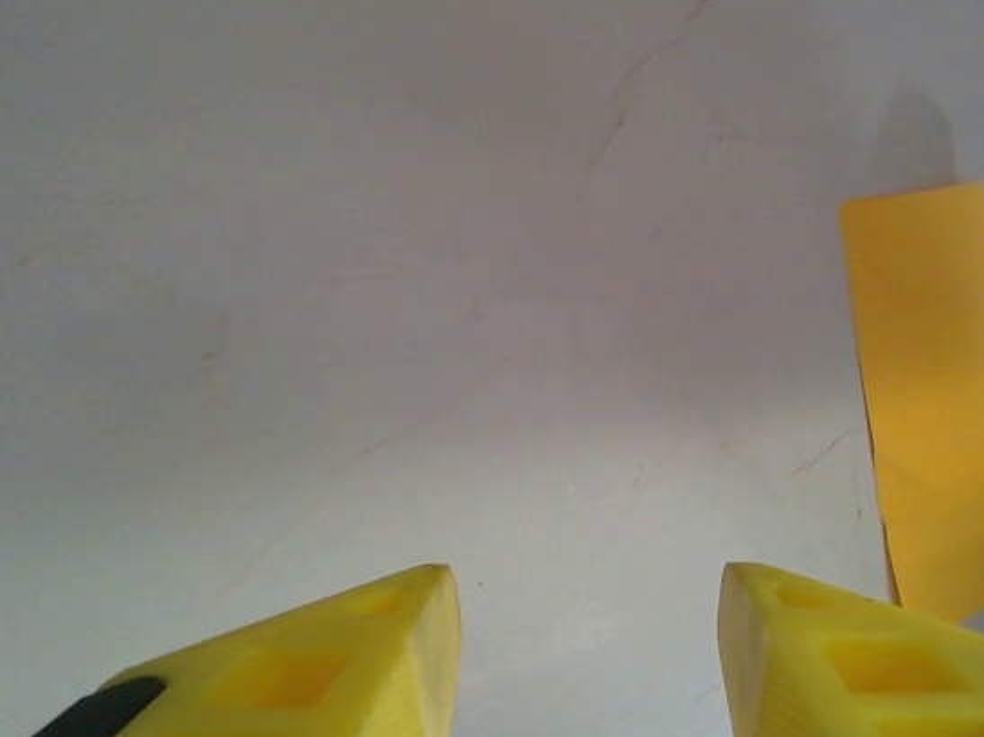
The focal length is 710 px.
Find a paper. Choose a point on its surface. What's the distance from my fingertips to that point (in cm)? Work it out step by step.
Where the fingertips would meet: pixel (588, 600), depth ~ 9.4 cm
Paper: pixel (936, 394), depth ~ 32.2 cm
Forward = object depth - fingertip depth = 32.2 - 9.4 = 22.8 cm
Right of the fingertips ~ 16.3 cm
Down from the fingertips ~ -0.8 cm
Total distance = sqrt(forward**2 + right**2 + down**2) = sqrt(22.8**2 + 16.3**2 + (-0.8)**2) = 28.0 cm
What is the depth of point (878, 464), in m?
0.302
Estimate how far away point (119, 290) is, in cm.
16.5
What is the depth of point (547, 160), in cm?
22.2
